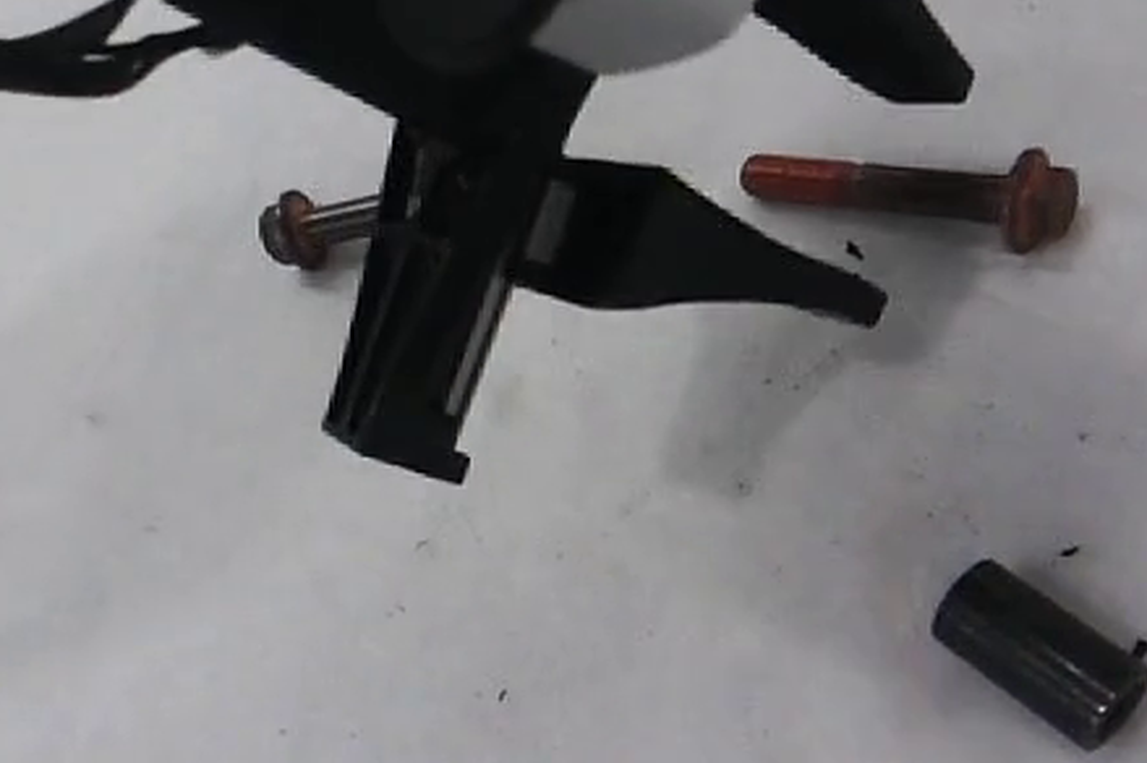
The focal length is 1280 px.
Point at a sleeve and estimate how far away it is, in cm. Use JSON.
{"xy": [1041, 651], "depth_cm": 21.6}
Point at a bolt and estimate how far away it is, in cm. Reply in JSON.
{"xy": [913, 192], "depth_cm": 26.1}
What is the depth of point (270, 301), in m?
0.332
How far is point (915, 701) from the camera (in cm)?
23.4
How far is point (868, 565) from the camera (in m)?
0.246
